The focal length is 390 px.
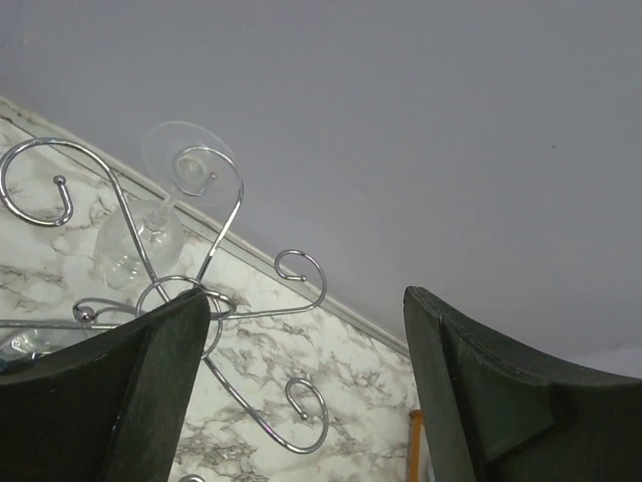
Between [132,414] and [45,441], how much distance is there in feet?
0.090

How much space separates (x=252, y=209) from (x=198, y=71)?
243mm

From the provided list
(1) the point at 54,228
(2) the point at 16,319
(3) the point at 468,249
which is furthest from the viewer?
(3) the point at 468,249

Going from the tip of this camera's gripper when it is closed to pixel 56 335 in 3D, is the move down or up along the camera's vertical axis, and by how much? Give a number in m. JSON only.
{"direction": "down", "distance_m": 0.084}

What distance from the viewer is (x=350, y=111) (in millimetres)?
484

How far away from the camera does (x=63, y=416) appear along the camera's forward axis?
0.065 m

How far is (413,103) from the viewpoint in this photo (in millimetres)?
463

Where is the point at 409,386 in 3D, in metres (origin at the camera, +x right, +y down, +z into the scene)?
(0.200, 0.327, 0.920)

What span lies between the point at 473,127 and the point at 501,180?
0.100 metres

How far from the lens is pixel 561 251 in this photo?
2.077 feet

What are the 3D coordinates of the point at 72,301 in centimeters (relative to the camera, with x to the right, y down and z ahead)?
(-31.6, 6.9, 48.9)

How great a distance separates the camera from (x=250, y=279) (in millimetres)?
702

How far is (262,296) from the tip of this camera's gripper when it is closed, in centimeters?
57.2

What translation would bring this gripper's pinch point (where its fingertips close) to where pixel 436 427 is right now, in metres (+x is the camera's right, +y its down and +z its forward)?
(0.038, 0.031, -0.041)

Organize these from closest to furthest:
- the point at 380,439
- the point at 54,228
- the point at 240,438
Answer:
1. the point at 54,228
2. the point at 240,438
3. the point at 380,439

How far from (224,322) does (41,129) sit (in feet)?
1.249

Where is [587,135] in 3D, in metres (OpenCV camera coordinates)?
(0.312, -0.132, 0.462)

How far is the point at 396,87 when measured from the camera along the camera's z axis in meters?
0.450

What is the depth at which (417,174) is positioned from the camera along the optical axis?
0.548 meters

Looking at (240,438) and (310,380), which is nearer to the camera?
(240,438)

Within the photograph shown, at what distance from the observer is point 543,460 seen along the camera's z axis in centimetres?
6.1

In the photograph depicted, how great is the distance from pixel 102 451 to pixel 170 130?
542mm

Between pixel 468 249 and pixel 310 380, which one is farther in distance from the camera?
pixel 310 380

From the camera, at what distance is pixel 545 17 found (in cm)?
37.1

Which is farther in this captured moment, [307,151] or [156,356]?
[307,151]

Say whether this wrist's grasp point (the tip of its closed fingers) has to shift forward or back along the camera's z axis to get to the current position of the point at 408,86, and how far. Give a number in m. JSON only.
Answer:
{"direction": "forward", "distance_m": 0.298}

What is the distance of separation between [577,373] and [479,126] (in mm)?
461
